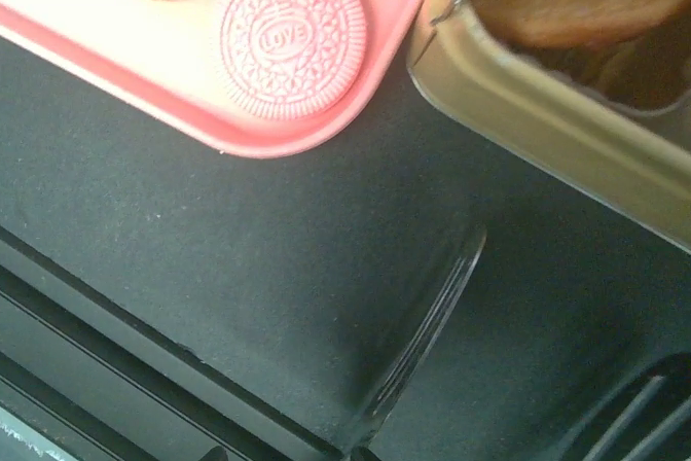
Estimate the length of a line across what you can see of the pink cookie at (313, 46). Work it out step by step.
Physical size ≈ 4.0 cm
Endpoints: (219, 46), (365, 46)
Apparent size = 365 - 219 = 146 px
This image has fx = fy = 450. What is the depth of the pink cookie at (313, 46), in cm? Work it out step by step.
Depth = focal length × physical size / apparent size = 450 × 4.0 / 146 = 12.3 cm
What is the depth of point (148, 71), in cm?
13.4
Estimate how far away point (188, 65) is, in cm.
13.2
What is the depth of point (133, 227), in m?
0.144
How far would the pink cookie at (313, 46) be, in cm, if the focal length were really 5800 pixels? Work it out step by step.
Depth = focal length × physical size / apparent size = 5800 × 4.0 / 146 = 158.9 cm
